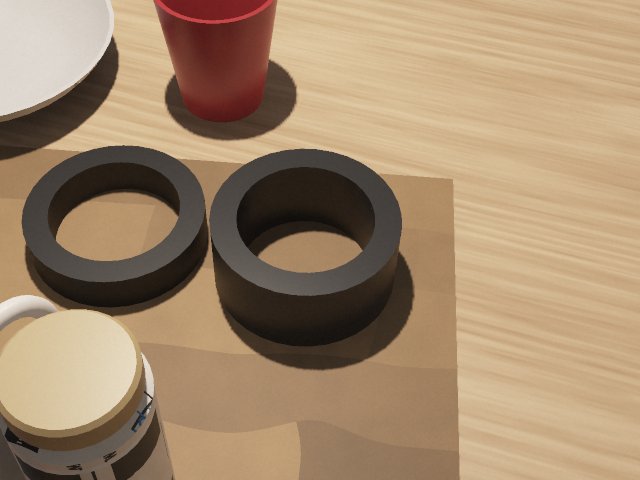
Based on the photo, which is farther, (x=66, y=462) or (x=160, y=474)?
(x=160, y=474)

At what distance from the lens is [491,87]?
0.648 meters

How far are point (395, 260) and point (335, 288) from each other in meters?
0.047

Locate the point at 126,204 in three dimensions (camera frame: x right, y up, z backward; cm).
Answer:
(-12.0, 2.2, -56.9)

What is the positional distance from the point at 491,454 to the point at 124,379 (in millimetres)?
210

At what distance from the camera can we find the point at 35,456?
349 millimetres

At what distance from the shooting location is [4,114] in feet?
1.855

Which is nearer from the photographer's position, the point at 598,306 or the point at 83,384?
the point at 83,384

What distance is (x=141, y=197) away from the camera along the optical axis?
1.881 ft

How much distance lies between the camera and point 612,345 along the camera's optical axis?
0.514 metres

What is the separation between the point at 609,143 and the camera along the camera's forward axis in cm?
61.6

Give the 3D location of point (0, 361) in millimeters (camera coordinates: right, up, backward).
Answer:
(-122, -47, -353)

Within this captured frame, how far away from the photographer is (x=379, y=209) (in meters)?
0.509

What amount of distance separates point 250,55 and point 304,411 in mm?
227

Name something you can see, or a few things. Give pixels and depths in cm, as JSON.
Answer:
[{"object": "jar", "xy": [81, 401], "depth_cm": 34.3}]

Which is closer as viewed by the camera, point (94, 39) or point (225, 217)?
point (225, 217)

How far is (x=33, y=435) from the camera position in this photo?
1.105ft

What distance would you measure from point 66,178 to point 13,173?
0.055 metres
